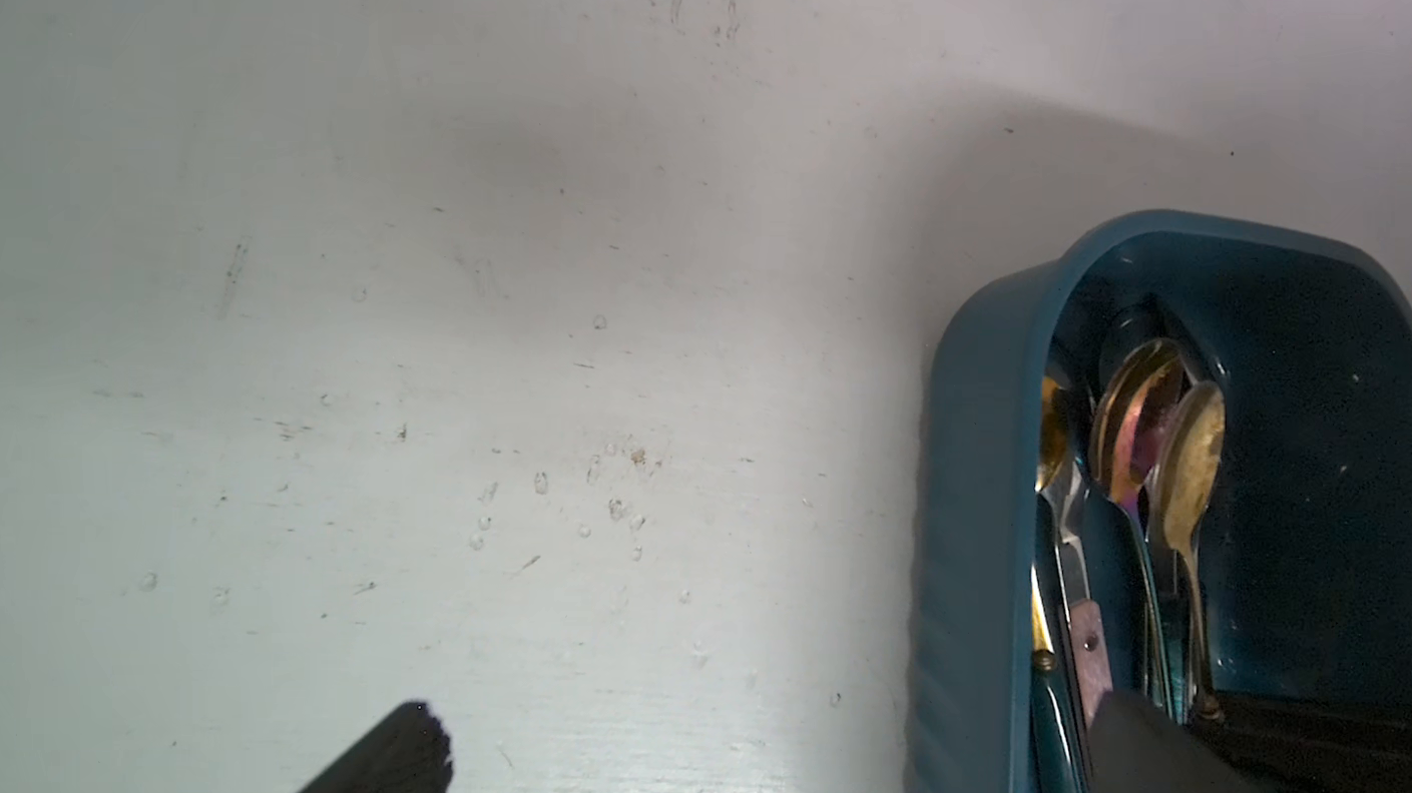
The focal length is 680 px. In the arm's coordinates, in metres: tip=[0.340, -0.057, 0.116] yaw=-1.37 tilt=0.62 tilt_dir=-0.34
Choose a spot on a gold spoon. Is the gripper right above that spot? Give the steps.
Gold spoon: at (1197, 426)
Spot straight below the gripper: (647, 552)
Offset right in the picture: about 0.174 m
Offset up in the picture: about 0.033 m
Picture right, in the arm's axes = (cos(yaw), sin(yaw)) = (cos(-1.37), sin(-1.37)) = (0.199, -0.980)
Picture up, in the arm's axes = (-sin(yaw), cos(yaw)) = (0.980, 0.199)
Move = offset right * picture right + offset up * picture up = 0.174 * (0.199, -0.980) + 0.033 * (0.980, 0.199) = (0.067, -0.164) m
New position = tip + move = (0.340, -0.057) + (0.067, -0.164) = (0.407, -0.221) m
Length of the move = sqrt(0.067^2 + (-0.164)^2) = 0.177 m
Lined up (within 0.02 m)? 0.177 >= 0.02, so no
